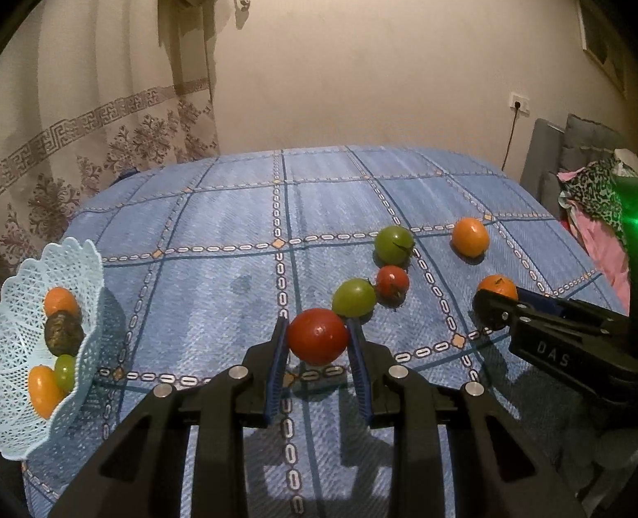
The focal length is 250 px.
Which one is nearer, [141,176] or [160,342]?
[160,342]

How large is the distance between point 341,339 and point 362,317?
2.78 inches

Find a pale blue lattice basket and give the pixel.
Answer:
(14, 407)

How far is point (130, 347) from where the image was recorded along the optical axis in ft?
0.470

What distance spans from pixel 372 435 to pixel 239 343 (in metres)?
0.104

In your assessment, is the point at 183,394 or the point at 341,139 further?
the point at 341,139

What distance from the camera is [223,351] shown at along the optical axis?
153 millimetres

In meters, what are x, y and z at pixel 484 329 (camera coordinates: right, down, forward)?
(0.130, 0.055, 0.162)

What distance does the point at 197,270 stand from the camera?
20.5 centimetres

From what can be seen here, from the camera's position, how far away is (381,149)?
0.444 m

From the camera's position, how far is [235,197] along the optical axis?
11.50 inches

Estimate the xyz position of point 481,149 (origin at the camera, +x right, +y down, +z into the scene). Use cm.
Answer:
(85.2, -57.5, 103.3)

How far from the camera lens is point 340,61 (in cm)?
78.1

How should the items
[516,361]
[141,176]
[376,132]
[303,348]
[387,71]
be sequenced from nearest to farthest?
[303,348] → [516,361] → [141,176] → [387,71] → [376,132]

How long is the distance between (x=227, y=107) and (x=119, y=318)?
3.271 ft

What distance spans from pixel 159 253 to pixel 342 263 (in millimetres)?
180

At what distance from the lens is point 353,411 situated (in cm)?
12.7

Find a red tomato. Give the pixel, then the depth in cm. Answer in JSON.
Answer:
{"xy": [317, 335], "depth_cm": 10.7}

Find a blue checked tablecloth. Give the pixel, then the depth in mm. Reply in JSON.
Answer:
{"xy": [219, 280], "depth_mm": 200}

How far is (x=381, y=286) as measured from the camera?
179 millimetres
